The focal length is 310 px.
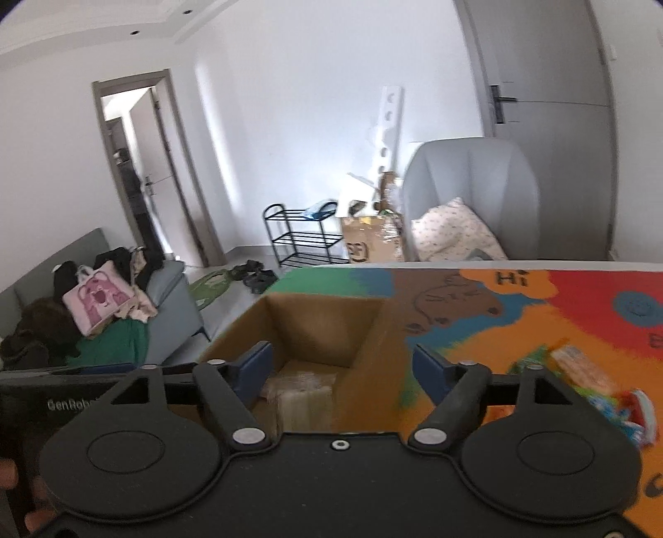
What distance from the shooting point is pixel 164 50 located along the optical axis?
1.993 meters

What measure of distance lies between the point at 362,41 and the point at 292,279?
5.910 ft

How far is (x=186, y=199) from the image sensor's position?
2.696m

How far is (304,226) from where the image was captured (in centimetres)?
249.0

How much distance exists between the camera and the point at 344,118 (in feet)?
6.262

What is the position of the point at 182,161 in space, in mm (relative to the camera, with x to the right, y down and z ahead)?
(-1471, -1047, 2492)

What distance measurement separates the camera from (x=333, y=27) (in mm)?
1596

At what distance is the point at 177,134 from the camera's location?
2362 mm

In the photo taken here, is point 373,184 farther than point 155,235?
No

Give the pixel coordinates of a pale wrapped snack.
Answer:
(296, 395)

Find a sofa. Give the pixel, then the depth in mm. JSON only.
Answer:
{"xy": [165, 325], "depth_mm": 1484}

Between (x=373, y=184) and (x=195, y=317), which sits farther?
(x=373, y=184)

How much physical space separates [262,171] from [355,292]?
2.229m

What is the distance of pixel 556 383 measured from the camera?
7.0cm

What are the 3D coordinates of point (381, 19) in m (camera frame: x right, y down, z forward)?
(0.259, -1.597, 1.447)

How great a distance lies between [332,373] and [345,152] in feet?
6.347

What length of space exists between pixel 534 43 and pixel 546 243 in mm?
1277

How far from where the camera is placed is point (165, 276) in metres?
1.526
